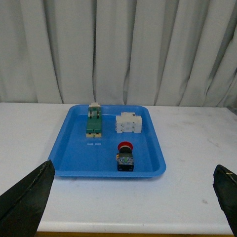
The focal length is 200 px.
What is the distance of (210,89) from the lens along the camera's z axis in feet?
2.340

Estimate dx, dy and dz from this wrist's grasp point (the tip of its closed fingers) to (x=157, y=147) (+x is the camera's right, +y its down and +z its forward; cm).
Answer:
(9.0, 4.9, 38.8)

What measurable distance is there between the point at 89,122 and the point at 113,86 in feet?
0.617

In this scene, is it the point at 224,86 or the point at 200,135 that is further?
the point at 224,86

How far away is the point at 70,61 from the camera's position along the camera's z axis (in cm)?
64.7

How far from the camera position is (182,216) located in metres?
0.363

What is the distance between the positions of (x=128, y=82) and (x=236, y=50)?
0.357 m

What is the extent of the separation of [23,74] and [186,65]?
1.832ft

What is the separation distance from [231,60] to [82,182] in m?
0.596

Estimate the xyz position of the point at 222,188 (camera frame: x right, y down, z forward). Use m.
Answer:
(0.049, 0.033, 0.093)

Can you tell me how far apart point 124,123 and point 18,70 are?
0.410m

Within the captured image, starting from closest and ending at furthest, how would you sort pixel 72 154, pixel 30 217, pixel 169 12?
pixel 30 217 → pixel 72 154 → pixel 169 12

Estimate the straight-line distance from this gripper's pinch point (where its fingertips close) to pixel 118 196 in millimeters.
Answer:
325

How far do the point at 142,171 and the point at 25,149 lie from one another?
1.031 ft

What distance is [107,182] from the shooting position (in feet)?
1.403

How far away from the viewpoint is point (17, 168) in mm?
453

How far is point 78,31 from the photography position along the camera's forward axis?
59.6 centimetres

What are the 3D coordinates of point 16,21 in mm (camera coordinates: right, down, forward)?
(-303, -289, 574)

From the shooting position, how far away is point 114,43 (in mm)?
610

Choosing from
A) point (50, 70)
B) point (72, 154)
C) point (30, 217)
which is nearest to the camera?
point (30, 217)

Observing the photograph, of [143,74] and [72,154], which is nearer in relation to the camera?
[72,154]

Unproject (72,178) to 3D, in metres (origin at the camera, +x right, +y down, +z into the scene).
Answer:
(-0.102, 0.134, 0.433)

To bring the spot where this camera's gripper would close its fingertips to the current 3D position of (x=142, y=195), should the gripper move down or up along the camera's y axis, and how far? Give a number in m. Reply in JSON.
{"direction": "down", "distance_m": 0.135}

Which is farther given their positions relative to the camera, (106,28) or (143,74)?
(143,74)

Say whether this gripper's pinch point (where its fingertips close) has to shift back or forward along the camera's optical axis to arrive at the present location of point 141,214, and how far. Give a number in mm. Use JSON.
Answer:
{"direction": "forward", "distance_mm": 263}

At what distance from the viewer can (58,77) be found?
69.1cm

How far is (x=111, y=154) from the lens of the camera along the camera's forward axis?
1.662 feet
